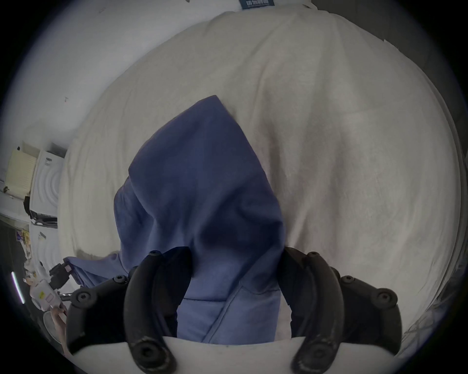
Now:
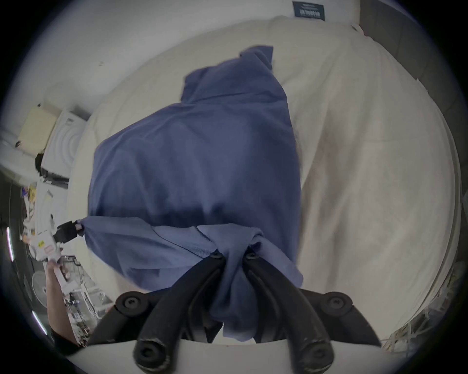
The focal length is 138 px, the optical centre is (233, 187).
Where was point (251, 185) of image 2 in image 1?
[171, 195]
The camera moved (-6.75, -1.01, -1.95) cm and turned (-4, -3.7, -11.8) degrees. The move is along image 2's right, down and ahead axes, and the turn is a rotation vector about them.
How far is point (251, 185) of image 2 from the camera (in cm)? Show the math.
Match in image 1: (171, 195)
Lens distortion: too large to triangulate
Depth ≈ 14.2 cm
